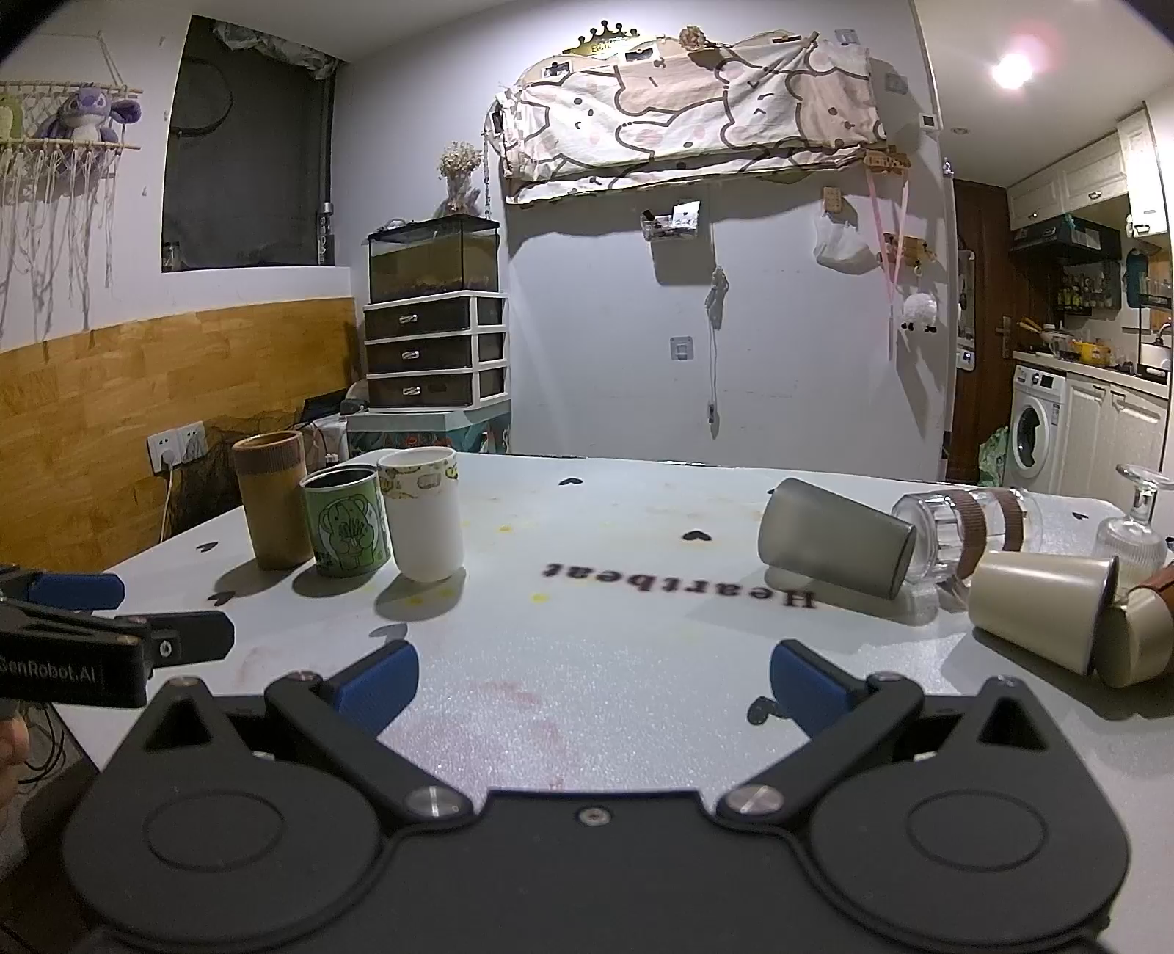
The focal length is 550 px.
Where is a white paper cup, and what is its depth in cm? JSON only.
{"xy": [417, 478], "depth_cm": 38.7}
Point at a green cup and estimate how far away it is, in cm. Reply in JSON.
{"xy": [344, 505], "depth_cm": 42.0}
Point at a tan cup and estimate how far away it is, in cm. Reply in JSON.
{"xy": [1045, 604], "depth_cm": 25.1}
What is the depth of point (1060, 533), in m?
0.45
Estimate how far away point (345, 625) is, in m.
0.36
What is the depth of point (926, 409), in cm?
110.8
